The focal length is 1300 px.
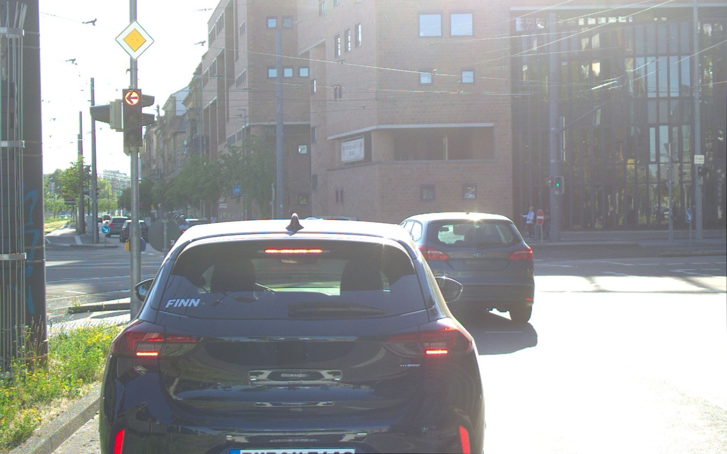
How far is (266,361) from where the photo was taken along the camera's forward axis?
5.28 meters

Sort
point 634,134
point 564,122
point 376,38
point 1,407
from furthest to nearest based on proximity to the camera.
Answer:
1. point 376,38
2. point 634,134
3. point 564,122
4. point 1,407

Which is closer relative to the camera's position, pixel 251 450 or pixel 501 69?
pixel 251 450

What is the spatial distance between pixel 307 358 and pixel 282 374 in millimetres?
210

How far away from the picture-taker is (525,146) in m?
75.1

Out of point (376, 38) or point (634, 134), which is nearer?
point (634, 134)

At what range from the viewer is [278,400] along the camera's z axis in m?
5.38

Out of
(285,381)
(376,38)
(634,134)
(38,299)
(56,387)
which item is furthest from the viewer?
(376,38)

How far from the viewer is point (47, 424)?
8.03 metres

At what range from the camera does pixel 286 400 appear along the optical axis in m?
5.32

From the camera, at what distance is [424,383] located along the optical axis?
5349 millimetres

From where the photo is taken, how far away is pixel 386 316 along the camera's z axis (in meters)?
5.40

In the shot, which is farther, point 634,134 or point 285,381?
point 634,134

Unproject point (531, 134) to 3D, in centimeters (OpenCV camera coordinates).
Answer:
(983, -501, 7481)

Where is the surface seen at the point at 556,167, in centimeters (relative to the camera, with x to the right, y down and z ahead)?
(1137, -319, 7560)

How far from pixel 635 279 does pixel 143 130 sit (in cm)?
1360

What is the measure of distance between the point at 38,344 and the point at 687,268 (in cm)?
2384

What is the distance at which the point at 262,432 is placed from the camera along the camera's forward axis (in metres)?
5.24

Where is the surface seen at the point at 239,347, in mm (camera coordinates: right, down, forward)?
(-498, 512, 5334)

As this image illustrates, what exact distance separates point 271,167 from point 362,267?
7300 cm

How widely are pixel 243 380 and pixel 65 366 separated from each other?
672 cm

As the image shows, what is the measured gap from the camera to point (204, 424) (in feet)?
17.4

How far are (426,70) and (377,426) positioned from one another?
69948mm
